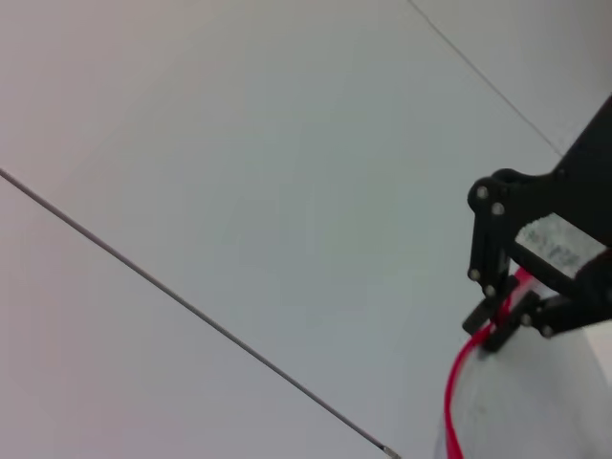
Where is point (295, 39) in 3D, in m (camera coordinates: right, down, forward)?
(-0.003, -0.165, 0.501)

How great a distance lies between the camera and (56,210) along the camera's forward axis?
1.198 ft

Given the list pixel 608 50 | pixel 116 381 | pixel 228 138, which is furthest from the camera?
pixel 608 50

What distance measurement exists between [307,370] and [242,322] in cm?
6.1

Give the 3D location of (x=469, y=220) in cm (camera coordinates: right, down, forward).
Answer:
(16.0, -1.1, 55.3)

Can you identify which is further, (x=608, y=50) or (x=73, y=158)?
(x=608, y=50)

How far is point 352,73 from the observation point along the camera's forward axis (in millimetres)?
526

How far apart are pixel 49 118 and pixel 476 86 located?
16.81 inches

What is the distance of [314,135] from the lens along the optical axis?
0.484m

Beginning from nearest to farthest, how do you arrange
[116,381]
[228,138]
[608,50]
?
[116,381]
[228,138]
[608,50]

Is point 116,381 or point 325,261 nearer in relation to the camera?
point 116,381

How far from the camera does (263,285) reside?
16.70 inches

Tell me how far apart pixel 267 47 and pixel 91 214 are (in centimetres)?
20.7

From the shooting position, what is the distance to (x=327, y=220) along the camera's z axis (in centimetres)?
46.8

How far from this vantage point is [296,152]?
1.543 ft

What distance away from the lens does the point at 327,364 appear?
433 millimetres

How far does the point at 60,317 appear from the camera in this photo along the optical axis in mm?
352

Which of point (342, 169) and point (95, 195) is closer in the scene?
point (95, 195)

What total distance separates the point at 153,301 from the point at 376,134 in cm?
25.3

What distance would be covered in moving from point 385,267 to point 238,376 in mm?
160

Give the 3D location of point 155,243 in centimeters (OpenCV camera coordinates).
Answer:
(-9.7, 0.8, 39.1)

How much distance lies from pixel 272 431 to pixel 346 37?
34.8 centimetres

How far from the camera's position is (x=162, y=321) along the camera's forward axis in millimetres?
380
